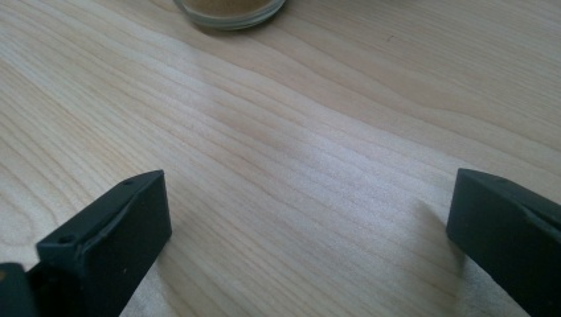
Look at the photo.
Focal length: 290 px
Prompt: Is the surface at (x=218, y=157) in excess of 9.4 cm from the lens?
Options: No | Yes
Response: Yes

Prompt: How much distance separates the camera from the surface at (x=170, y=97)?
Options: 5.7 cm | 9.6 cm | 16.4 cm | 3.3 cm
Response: 16.4 cm

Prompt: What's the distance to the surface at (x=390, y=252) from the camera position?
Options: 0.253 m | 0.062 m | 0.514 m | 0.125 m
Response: 0.125 m

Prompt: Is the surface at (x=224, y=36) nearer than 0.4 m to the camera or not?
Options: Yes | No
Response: Yes

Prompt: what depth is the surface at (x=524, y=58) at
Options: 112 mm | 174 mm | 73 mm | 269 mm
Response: 174 mm

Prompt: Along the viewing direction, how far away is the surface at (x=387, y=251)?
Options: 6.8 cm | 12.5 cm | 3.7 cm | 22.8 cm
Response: 12.5 cm

